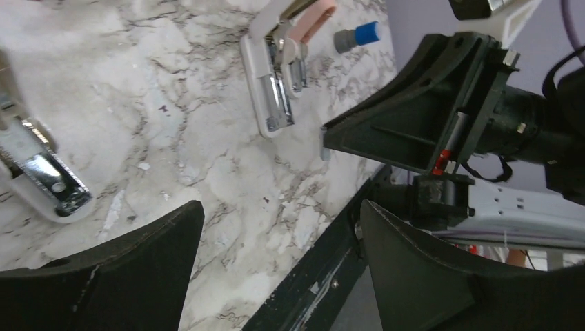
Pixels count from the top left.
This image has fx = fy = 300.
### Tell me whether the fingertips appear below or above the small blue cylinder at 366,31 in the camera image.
Below

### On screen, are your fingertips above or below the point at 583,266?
Above

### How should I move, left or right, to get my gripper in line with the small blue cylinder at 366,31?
Right

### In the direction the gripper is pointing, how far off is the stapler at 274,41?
Approx. 192 mm

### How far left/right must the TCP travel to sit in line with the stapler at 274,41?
Left by 10 mm

